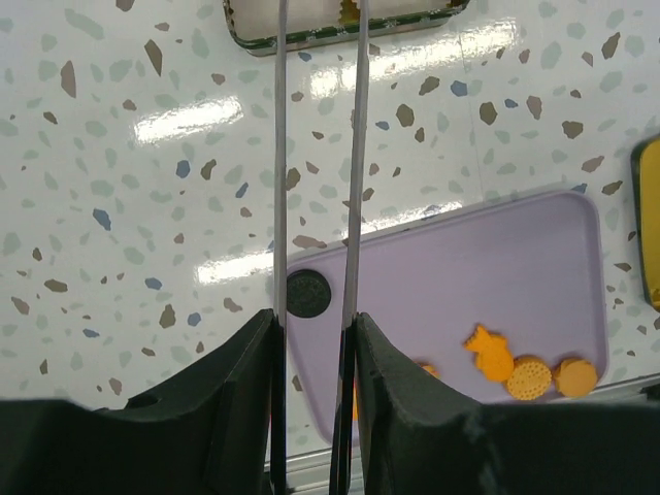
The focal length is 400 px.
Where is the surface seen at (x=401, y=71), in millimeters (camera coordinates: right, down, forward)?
(54, -148, 331)

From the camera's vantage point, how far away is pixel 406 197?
36.3 centimetres

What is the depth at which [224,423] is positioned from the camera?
0.225 feet

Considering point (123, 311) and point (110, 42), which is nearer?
point (110, 42)

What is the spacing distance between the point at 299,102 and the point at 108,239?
0.214 metres

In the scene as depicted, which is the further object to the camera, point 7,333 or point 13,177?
point 7,333

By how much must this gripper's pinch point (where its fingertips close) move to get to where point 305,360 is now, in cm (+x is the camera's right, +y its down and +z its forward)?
(-2.3, 8.6, 25.8)

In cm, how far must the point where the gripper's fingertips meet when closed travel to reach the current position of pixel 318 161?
22.8

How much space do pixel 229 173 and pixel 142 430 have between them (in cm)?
32.9

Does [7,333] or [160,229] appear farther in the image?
[7,333]

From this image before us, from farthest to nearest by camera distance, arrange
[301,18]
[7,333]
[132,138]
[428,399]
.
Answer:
[7,333] → [132,138] → [301,18] → [428,399]

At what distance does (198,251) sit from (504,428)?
1.210ft

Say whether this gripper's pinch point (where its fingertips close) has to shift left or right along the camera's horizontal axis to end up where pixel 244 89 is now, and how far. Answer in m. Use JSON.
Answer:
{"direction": "left", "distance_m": 0.068}

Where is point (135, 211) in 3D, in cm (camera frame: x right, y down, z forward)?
(-18.1, -3.5, 36.0)

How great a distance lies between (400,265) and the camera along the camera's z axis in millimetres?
379

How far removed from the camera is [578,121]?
1.138ft

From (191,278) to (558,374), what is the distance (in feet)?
1.236

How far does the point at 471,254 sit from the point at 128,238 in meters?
0.319

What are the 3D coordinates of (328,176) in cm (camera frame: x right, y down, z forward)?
(-0.7, -6.5, 35.6)

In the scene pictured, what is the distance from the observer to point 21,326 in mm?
391

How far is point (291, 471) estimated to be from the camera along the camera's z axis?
1.478 ft

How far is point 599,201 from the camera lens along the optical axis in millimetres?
369

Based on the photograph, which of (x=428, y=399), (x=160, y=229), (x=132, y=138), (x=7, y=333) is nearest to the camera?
(x=428, y=399)

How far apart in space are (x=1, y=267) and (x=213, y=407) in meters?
0.422

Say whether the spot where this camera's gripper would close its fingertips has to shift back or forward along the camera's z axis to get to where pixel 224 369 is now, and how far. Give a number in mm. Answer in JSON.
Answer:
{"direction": "back", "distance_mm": 60}

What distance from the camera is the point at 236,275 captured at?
0.381 meters

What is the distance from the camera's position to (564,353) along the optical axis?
411 millimetres
